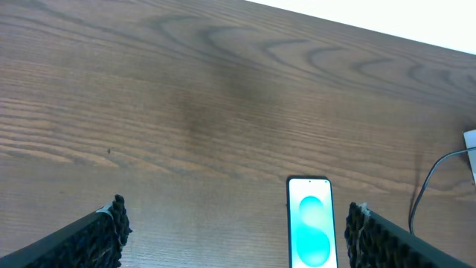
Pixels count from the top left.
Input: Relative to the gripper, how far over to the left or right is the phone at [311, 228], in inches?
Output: right: 4.3 inches
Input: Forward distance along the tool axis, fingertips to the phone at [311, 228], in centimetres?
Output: 19.9 centimetres
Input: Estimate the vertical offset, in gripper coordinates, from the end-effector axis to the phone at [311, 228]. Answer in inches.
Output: down: 8.7 inches
